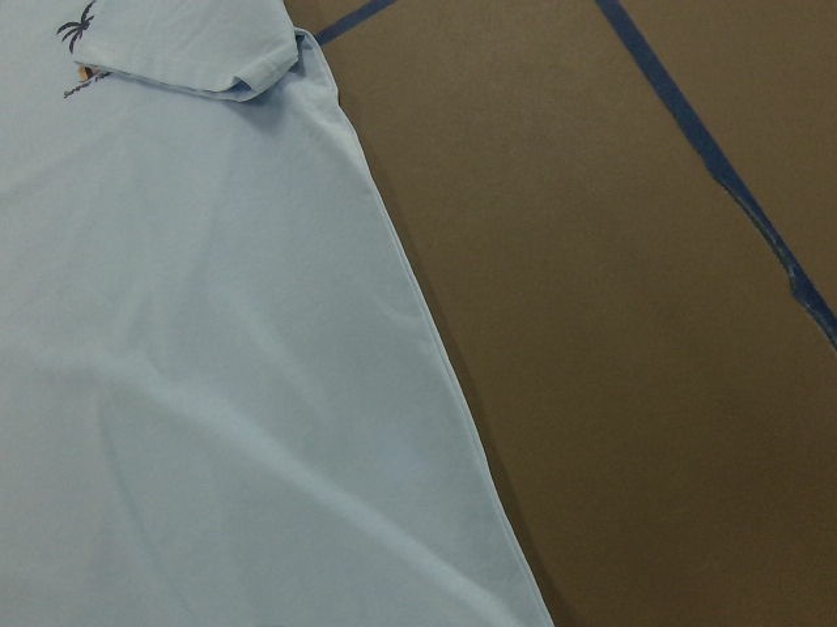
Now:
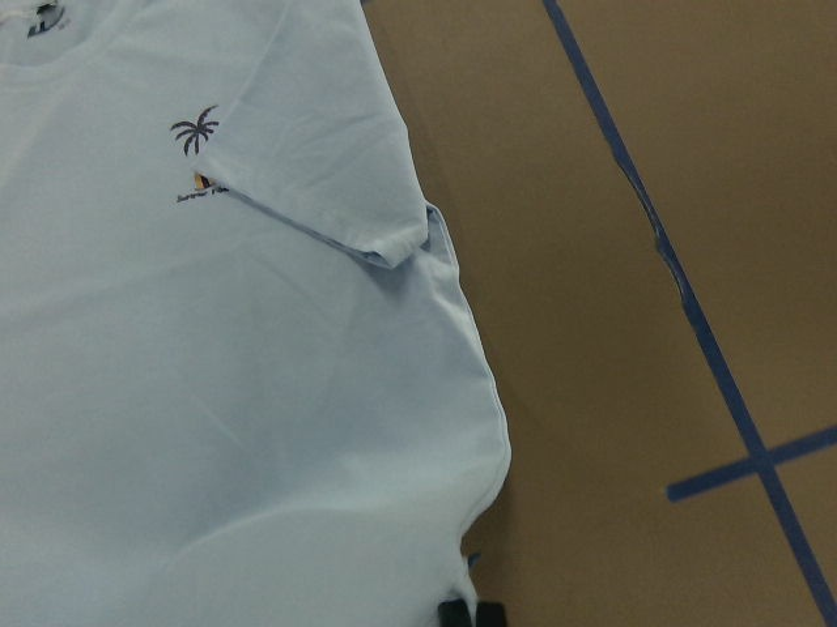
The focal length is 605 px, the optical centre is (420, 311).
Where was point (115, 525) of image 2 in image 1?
out of view
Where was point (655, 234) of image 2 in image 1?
[788, 274]
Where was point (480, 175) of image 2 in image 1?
[522, 218]
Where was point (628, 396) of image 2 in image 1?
[778, 526]
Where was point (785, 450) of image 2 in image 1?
out of view
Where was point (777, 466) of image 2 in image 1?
out of view
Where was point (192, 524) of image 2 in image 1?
out of view
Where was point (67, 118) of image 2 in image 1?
[36, 208]
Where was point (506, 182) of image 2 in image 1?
[559, 223]
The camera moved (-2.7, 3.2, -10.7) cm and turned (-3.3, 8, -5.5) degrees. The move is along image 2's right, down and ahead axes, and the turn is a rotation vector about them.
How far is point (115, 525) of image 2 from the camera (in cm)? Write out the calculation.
Same point in image 1: out of view, so can't triangulate
Estimated depth ≈ 39.2 cm
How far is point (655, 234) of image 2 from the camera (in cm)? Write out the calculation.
Same point in image 1: (788, 274)
Lens distortion: small
Without the rotation = (788, 274) rotated by (3.3, -8, 5.5) degrees = (685, 272)
Shift in y = 272 - 234 = 38 px
Pixels from centre = 272 - 311 = -39 px
Depth = (focal length * move down - pixels from centre * move ahead) / shift = (605 * 3.2 - (-39) * (-10.7)) / 38 = (1936 - 417.3) / 38 = 1518.7 / 38 = 40.0 cm
